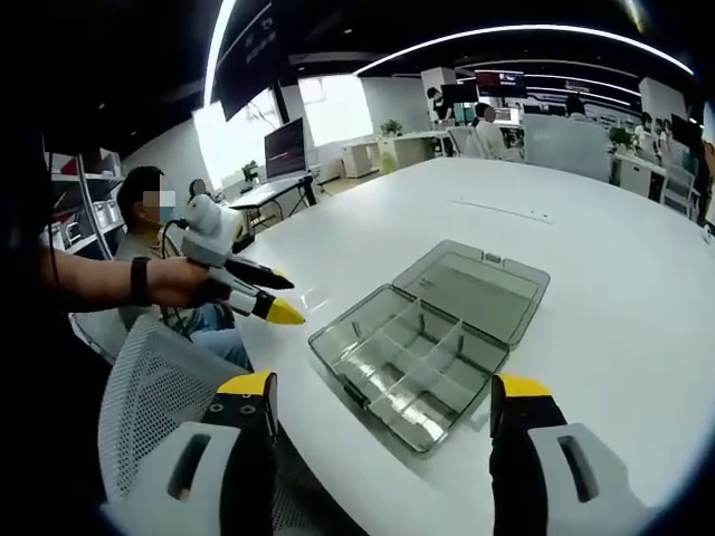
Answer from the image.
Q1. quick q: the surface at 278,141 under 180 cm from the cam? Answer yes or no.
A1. Yes.

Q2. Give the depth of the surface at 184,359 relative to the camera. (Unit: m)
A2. The surface at 184,359 sits about 0.175 m away.

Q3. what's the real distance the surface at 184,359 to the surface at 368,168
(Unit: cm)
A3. Somewhere around 492.8 cm.

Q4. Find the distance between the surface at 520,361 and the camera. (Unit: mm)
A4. The camera is 199 mm from the surface at 520,361.

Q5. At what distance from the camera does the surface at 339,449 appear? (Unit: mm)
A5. I'd estimate 168 mm.

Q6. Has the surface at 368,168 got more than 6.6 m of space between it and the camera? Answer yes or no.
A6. No.

